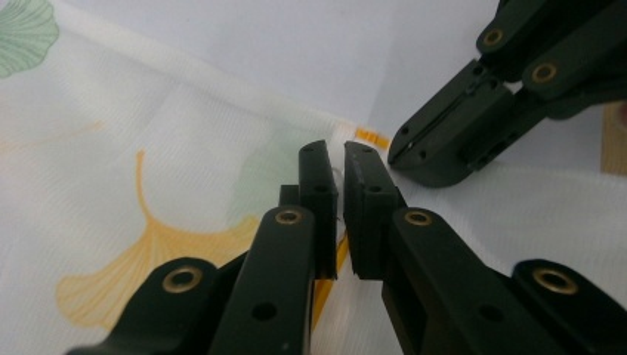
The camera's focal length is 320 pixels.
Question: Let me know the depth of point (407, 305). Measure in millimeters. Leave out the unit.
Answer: 63

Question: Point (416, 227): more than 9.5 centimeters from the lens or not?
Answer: no

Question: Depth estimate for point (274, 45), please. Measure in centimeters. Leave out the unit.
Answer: 14.2

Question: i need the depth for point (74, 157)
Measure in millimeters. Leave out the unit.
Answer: 112

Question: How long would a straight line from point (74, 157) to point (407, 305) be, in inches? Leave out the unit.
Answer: 4.6

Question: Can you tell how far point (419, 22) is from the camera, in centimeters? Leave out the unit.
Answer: 15.7

